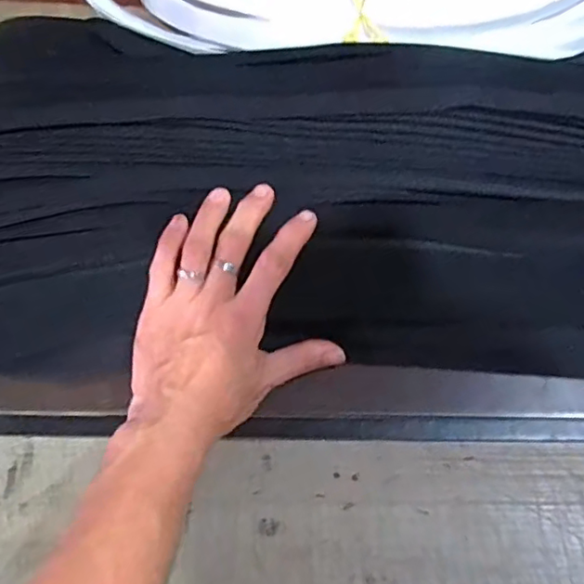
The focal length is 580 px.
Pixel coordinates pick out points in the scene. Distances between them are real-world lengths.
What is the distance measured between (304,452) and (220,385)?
8.4 centimetres

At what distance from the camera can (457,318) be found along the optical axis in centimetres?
43.3

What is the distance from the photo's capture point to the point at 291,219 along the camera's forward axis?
39.9 centimetres

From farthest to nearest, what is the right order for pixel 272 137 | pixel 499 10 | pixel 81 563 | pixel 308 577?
pixel 499 10
pixel 272 137
pixel 308 577
pixel 81 563

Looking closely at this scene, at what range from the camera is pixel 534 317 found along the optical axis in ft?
1.42

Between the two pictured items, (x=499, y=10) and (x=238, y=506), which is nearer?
(x=238, y=506)

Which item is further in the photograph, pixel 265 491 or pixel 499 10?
pixel 499 10

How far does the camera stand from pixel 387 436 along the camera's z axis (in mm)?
417

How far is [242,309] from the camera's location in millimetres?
375

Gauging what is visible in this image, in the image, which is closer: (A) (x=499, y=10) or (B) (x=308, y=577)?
(B) (x=308, y=577)

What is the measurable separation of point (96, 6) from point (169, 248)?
0.34 meters

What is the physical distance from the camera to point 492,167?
43.3 cm

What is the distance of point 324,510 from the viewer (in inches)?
15.44

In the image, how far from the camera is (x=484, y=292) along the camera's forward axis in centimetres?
43.2

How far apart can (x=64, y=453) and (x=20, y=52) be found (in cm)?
33.8

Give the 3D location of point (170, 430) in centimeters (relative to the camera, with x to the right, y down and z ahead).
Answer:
(-7.1, 8.0, 35.5)

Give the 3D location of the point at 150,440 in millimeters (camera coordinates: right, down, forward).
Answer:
(-81, 85, 352)

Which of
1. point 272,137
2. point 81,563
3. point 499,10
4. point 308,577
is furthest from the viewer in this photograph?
point 499,10

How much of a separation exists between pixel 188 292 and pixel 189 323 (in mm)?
21

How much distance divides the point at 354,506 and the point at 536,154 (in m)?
0.29

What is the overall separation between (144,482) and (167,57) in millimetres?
329

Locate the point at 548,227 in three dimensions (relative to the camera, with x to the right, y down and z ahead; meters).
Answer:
(0.194, -0.049, 0.431)

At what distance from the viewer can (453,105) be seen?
0.44 m
